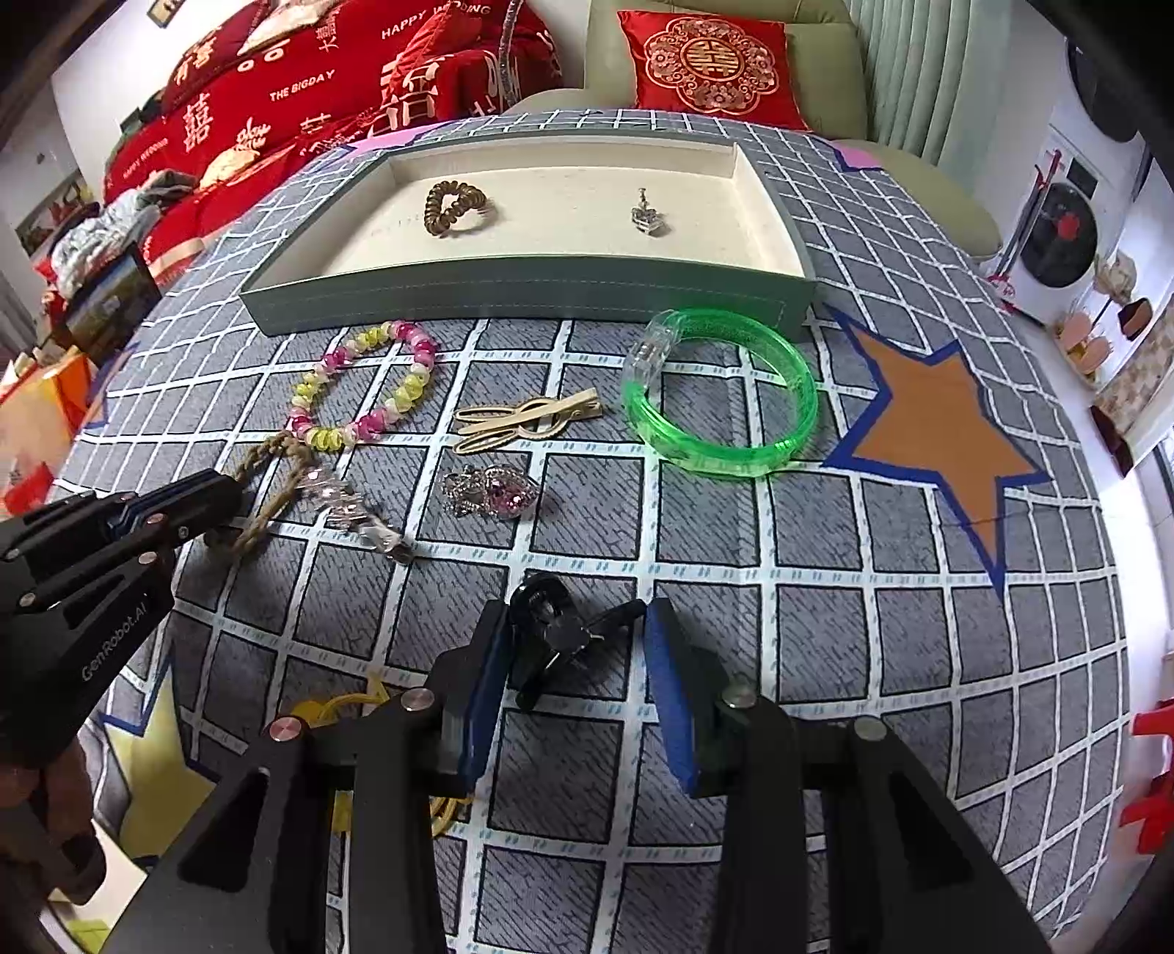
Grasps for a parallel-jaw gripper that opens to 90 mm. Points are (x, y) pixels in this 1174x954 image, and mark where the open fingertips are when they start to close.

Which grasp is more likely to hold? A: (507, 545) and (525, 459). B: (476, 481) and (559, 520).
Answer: A

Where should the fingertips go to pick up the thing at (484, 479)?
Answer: [[505, 541], [525, 462]]

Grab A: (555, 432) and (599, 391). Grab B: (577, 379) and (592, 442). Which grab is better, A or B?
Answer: B

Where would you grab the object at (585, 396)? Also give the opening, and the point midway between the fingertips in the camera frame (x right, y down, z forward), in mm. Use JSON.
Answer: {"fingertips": [[560, 365], [592, 464]], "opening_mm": 48, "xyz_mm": [0, -33, 162]}

